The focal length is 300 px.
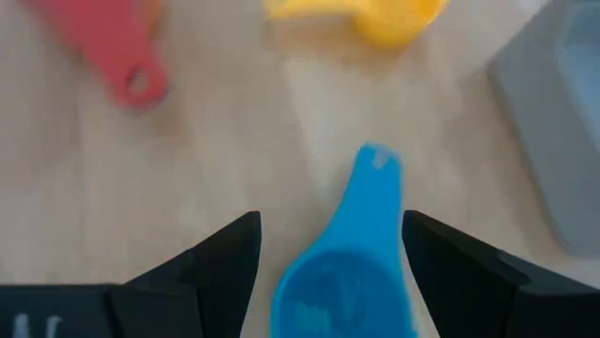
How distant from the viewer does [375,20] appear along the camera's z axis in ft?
0.70

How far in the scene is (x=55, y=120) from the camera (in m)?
0.18

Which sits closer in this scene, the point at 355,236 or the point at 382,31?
the point at 355,236

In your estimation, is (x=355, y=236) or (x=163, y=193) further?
(x=163, y=193)

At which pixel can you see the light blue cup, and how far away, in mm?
[347,283], 166 mm

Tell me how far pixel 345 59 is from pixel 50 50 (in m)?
0.20

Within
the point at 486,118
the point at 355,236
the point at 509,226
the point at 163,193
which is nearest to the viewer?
the point at 355,236

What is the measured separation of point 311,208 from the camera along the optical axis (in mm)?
197

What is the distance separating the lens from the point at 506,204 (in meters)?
0.22

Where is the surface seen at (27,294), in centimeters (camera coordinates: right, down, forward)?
(-3.2, 1.5, 3.5)

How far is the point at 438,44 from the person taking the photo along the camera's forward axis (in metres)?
0.25

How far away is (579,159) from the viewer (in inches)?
7.54

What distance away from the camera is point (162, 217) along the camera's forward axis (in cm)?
18.0

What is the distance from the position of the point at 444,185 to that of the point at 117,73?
217mm

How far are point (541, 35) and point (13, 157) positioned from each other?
341mm

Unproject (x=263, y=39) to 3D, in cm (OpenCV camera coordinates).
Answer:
(-2.8, -9.7, 22.4)

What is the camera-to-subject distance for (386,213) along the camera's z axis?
16.6cm

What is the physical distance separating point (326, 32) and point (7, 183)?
22.9 cm
